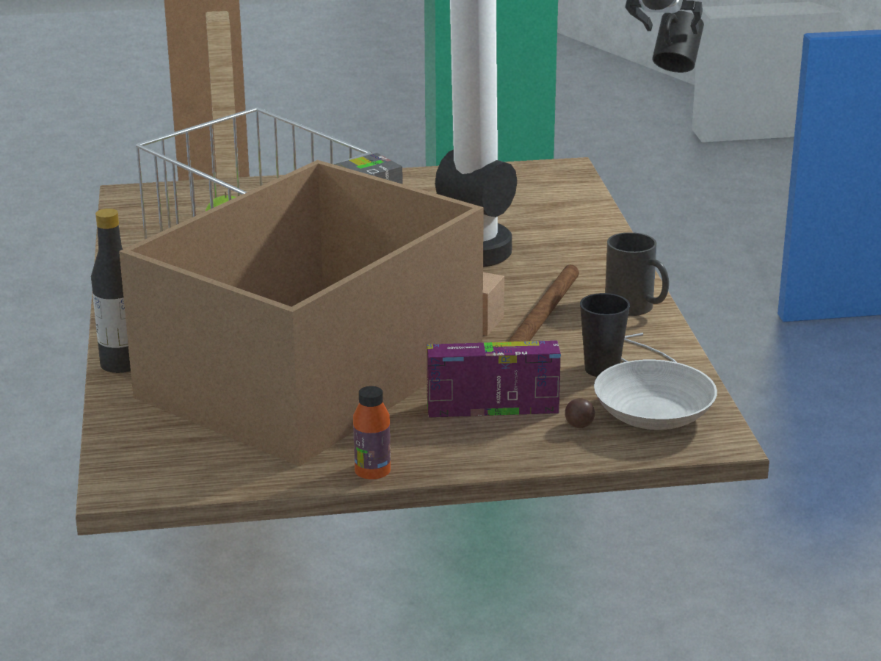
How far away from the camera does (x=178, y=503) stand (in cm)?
215.7

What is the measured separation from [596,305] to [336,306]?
0.425m

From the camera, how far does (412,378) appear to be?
7.843 feet

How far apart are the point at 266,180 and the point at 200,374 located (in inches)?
33.94

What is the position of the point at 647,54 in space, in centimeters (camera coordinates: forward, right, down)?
(613.0, 72.6, -96.5)

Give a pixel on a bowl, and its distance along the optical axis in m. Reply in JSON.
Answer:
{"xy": [655, 393], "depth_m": 2.385}

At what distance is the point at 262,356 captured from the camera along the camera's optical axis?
2.197m

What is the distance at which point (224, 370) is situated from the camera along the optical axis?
7.391ft

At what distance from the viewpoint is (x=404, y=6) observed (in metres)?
6.812

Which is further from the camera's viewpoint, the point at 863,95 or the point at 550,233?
the point at 863,95

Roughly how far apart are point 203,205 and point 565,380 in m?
0.849

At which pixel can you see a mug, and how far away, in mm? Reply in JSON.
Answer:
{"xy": [634, 271], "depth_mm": 2574}

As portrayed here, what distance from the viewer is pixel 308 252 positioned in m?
2.604

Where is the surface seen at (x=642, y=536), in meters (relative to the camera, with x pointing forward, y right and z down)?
(3.543, 0.408, 0.417)

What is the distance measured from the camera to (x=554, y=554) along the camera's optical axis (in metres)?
3.487

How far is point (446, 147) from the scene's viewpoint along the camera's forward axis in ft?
14.124

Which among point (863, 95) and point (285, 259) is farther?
point (863, 95)

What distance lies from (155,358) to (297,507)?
31.5cm

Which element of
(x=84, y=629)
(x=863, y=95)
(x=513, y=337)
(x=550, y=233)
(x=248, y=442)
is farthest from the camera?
(x=863, y=95)
